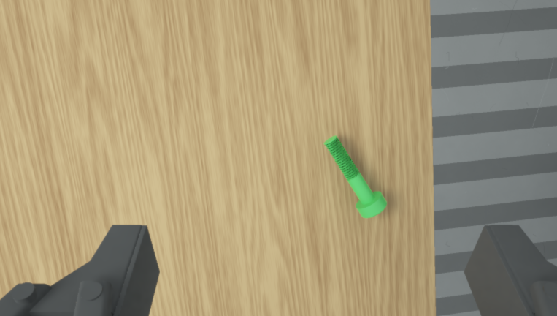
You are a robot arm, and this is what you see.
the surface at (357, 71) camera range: 11.0 inches
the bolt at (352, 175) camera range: 10.8 inches
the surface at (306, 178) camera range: 11.3 inches
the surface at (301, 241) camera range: 11.5 inches
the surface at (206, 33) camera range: 10.4 inches
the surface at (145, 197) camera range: 10.9 inches
